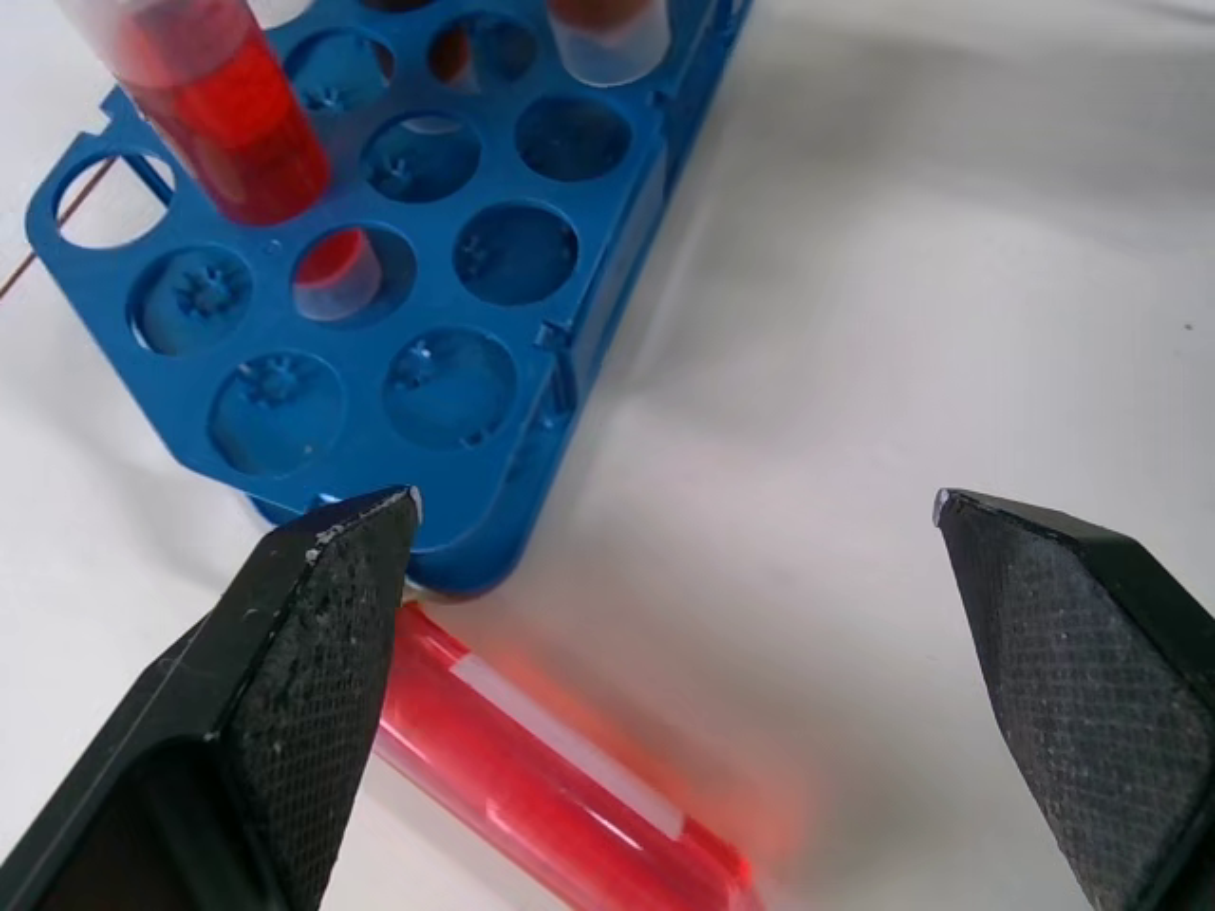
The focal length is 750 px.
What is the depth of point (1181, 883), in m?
0.061
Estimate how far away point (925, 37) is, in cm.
23.8
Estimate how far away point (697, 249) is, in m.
0.214
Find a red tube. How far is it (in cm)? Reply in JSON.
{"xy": [524, 779], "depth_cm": 14.4}
